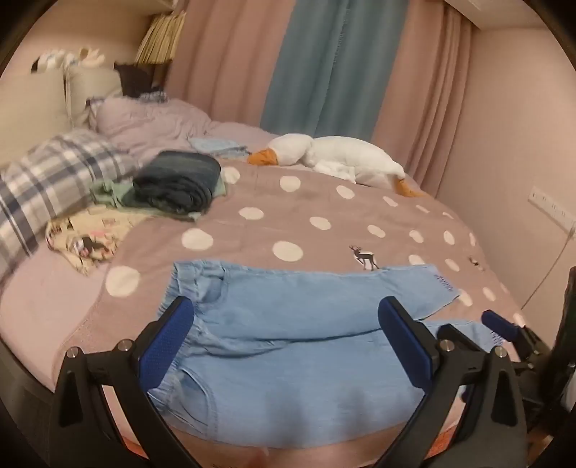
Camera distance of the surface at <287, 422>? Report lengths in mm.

Looks like 172 mm.

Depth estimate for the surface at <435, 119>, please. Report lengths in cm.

I'd say 125.0 cm.

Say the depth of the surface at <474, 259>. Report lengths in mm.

The surface at <474, 259> sits about 480 mm away.

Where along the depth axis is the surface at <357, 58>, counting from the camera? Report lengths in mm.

Roughly 1063 mm from the viewpoint.

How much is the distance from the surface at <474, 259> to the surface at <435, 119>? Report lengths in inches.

The distance is about 53.6 in.

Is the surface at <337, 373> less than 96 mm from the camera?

No.

